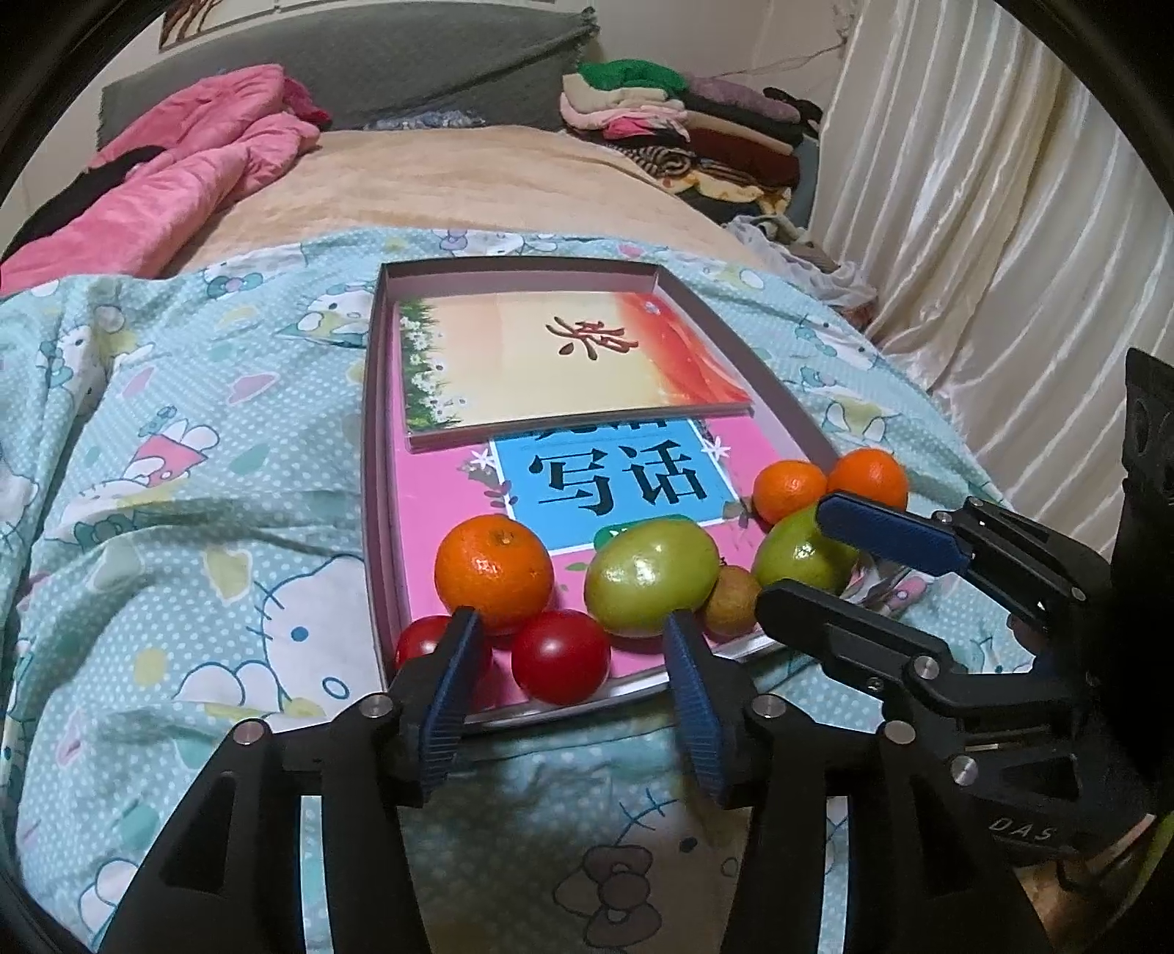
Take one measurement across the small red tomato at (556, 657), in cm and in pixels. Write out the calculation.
True size ≈ 3.0 cm
Edges: (511, 657), (610, 657)
Size in the image = 610 - 511 = 99 px
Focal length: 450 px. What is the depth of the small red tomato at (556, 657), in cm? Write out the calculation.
Distance = focal length × true size / size in the image = 450 × 3.0 / 99 = 13.6 cm
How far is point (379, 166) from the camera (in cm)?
62.7
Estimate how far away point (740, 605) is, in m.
0.157
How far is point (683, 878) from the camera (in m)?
0.112
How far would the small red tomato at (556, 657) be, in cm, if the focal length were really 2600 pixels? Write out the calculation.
Distance = focal length × true size / size in the image = 2600 × 3.0 / 99 = 78.8 cm
